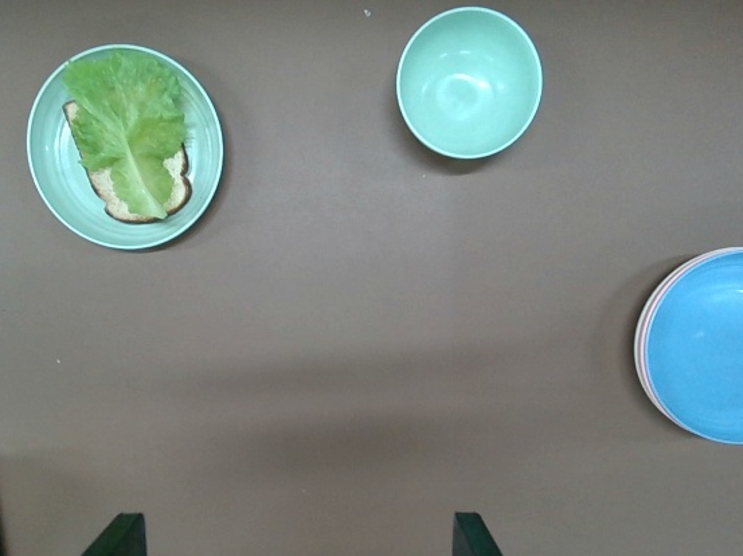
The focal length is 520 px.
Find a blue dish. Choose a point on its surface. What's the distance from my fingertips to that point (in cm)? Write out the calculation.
Where the fingertips would meet: at (300, 525), depth ≈ 16.4 cm
Blue dish: at (700, 349), depth ≈ 54.7 cm
Ahead = object depth − fingertip depth = 54.7 − 16.4 = 38.3 cm
Right of the fingertips ≈ 40.0 cm
Down from the fingertips ≈ -3.9 cm
Total distance = √(ahead² + right² + down²) = √(38.3² + 40.0² + (-3.9)²) = 55.5 cm
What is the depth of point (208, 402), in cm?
57.6
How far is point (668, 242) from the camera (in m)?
0.544
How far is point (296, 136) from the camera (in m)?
0.538
